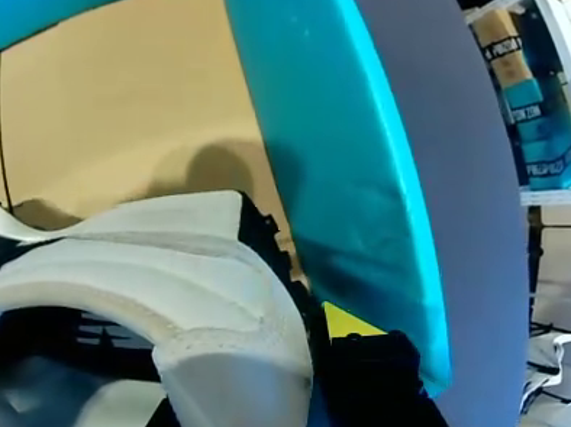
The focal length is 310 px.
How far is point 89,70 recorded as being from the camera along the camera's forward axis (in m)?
0.179

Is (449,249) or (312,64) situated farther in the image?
(449,249)

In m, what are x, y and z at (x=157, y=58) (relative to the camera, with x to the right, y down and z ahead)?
(-0.098, -0.115, 0.194)

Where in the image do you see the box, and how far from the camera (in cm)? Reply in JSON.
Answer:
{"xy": [307, 97], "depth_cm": 13.7}

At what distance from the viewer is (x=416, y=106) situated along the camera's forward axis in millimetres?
267

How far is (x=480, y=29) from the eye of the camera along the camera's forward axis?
2.690 feet

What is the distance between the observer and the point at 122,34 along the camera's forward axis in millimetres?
184

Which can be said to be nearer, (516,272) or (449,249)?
(449,249)

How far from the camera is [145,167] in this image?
197mm

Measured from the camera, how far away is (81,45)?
17.4 centimetres

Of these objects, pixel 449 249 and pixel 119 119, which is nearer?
pixel 119 119

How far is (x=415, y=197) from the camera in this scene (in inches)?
3.84

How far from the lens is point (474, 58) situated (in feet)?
0.983

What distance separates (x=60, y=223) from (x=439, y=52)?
402 mm

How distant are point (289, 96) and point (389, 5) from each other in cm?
21.9

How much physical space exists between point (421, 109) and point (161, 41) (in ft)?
0.804

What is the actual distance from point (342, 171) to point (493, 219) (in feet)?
0.924

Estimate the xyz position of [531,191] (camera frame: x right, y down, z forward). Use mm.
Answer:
(936, -65, 888)

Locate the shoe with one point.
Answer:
(106, 272)
